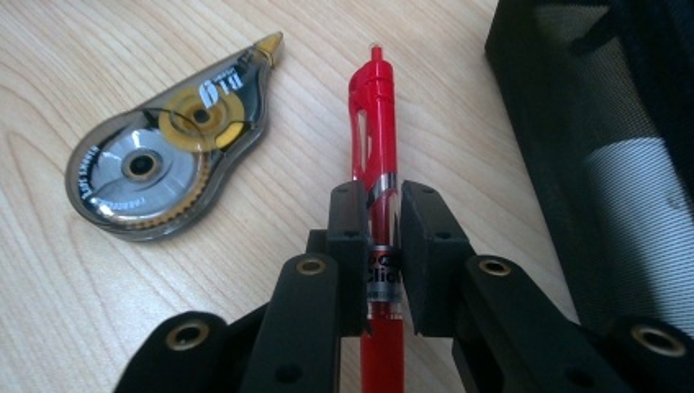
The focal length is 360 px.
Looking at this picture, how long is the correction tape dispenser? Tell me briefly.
About 7.1 cm.
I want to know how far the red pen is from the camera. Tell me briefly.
It's roughly 11.2 cm from the lens.
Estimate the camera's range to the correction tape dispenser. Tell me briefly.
About 12.4 cm.
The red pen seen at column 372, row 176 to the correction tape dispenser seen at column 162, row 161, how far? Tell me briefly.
Roughly 7.4 cm in a straight line.
